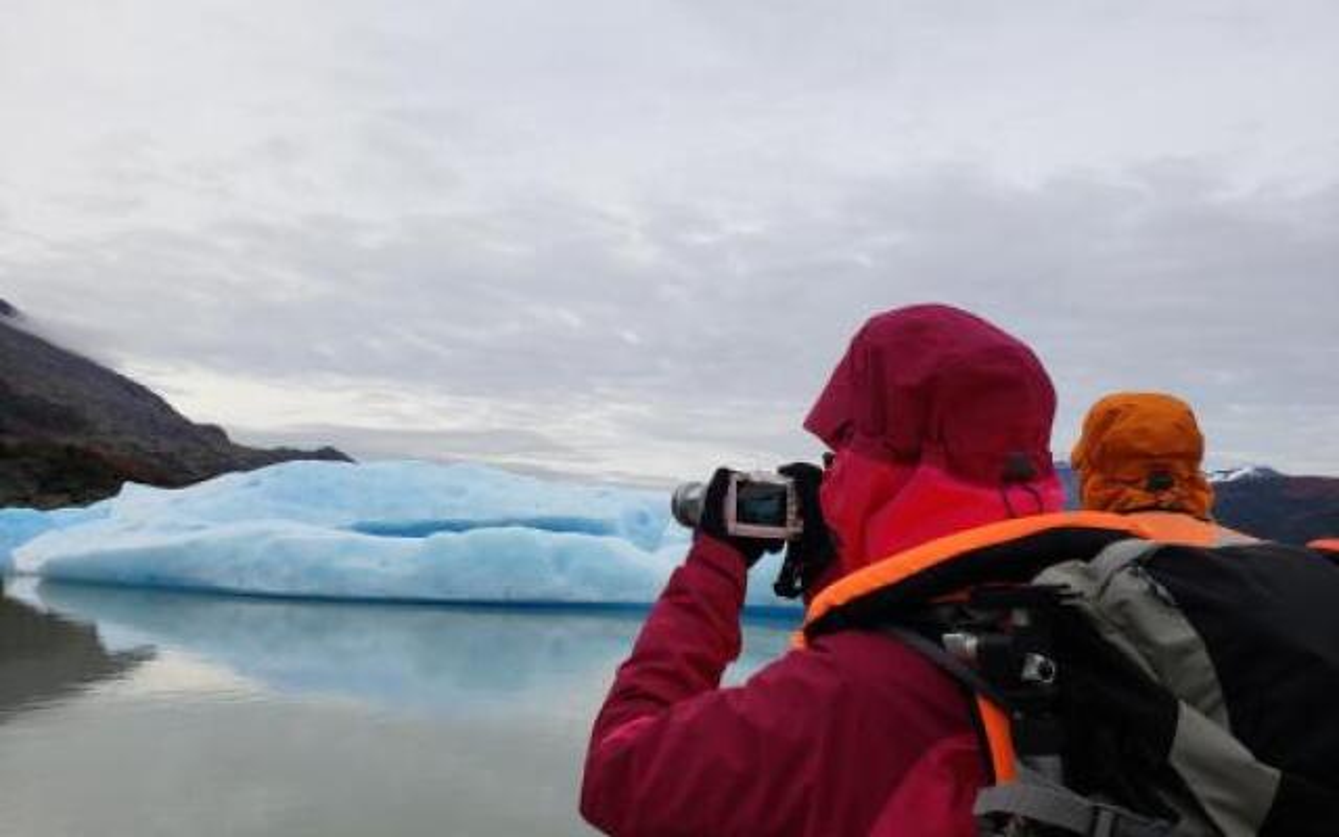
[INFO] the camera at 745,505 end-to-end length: 0.4 feet.
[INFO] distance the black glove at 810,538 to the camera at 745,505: 0.3 feet.
